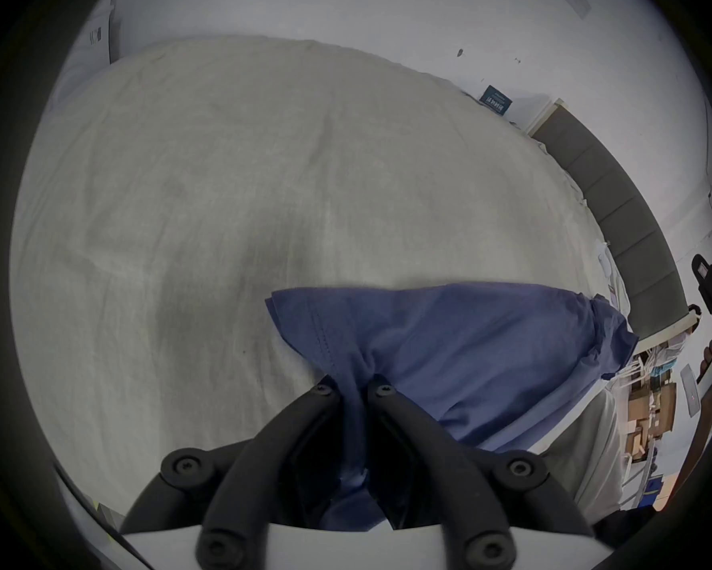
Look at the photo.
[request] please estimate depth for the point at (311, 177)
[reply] Somewhere near 168 millimetres.
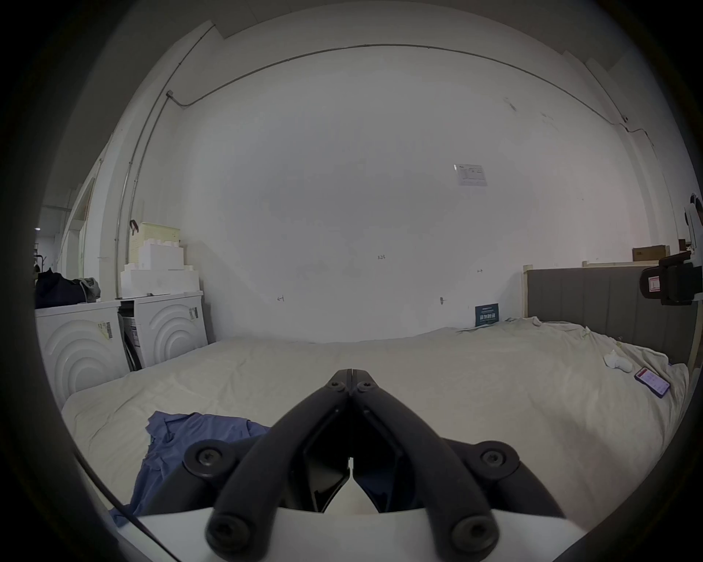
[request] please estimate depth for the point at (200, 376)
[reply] Somewhere near 619 millimetres.
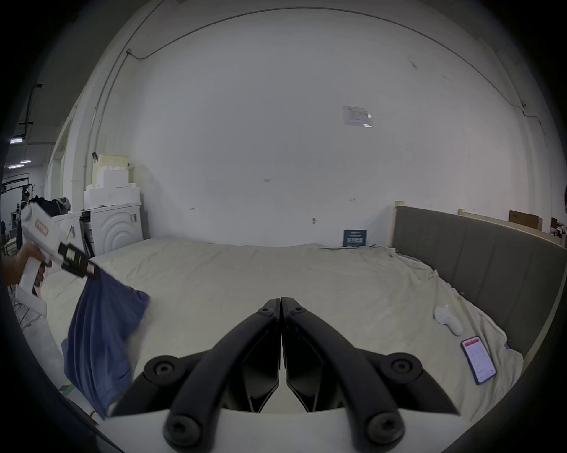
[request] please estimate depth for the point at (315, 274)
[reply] Somewhere near 708 millimetres.
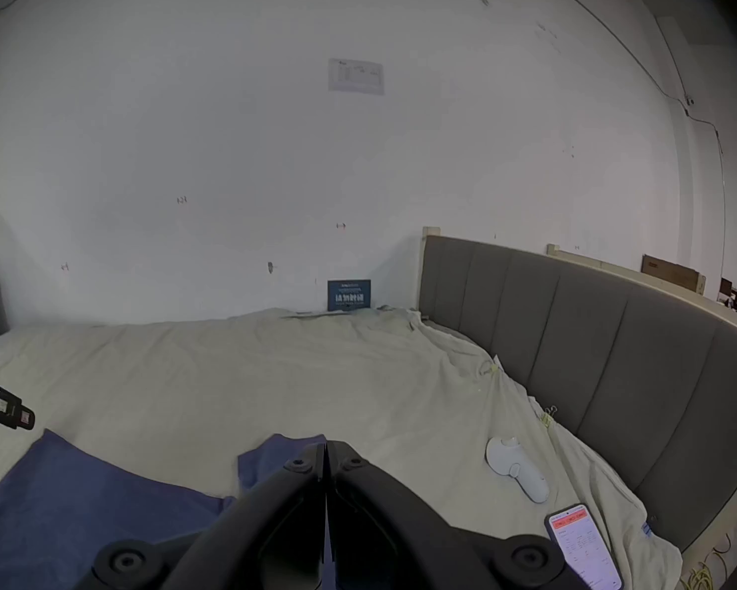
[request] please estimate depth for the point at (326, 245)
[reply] Somewhere near 1071 millimetres.
